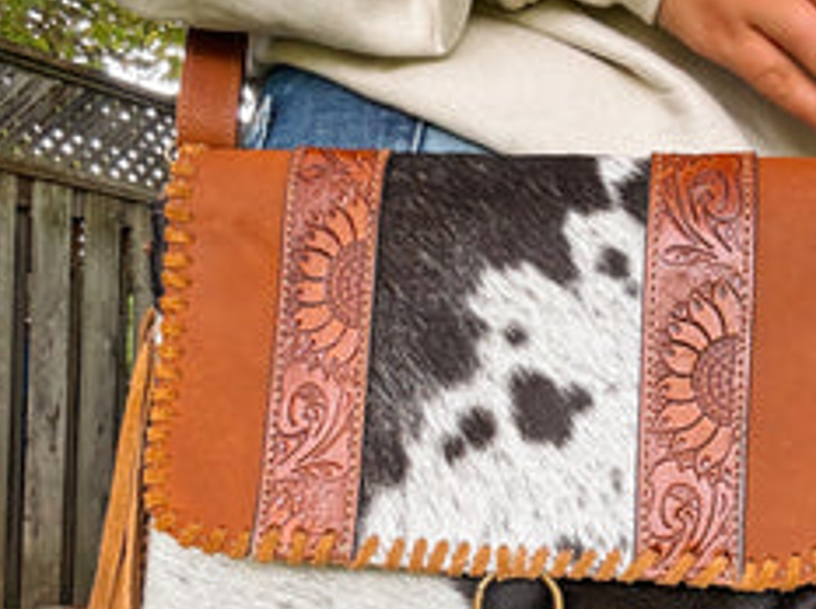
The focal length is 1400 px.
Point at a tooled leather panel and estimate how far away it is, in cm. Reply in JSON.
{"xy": [320, 355], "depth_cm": 52.5}
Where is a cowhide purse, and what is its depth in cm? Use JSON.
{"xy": [537, 467], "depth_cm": 50.7}
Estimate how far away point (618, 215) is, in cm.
51.0
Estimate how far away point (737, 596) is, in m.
0.501
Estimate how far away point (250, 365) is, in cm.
53.3
